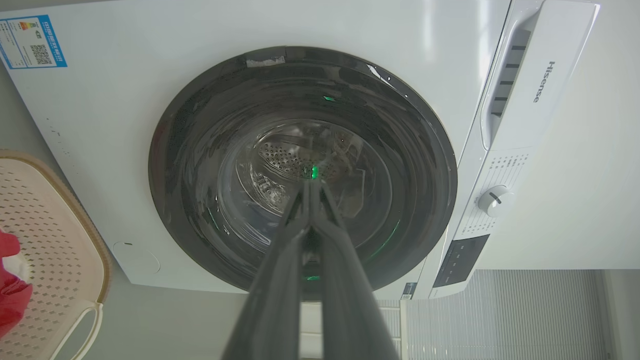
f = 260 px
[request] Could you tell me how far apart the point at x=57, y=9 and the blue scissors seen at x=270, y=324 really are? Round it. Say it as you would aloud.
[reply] not in the image
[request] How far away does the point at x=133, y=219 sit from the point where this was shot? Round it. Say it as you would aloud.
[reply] fifty-two centimetres
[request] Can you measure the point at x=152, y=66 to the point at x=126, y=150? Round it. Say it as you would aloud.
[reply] seventeen centimetres
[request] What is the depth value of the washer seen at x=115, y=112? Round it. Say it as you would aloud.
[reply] thirty-nine centimetres
